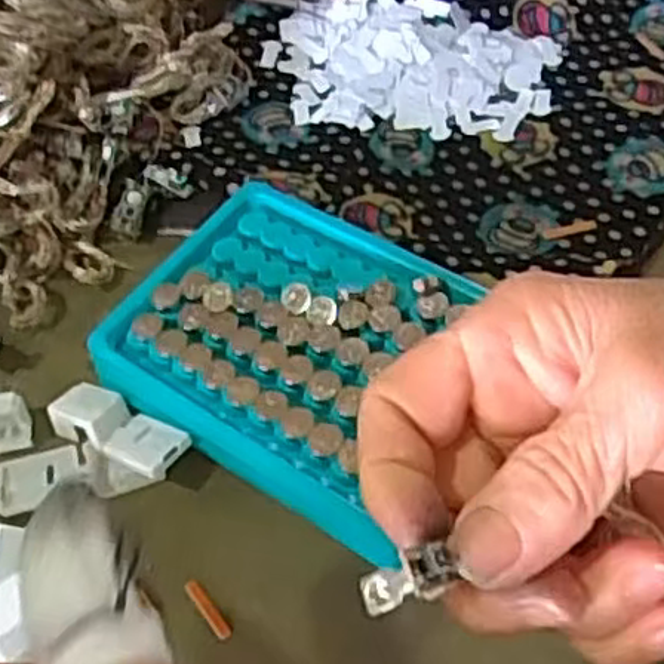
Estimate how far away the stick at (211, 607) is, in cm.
30.9
